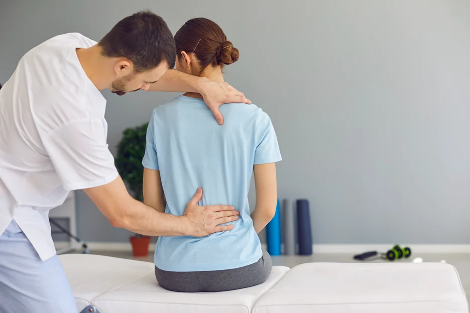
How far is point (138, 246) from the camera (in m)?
4.250
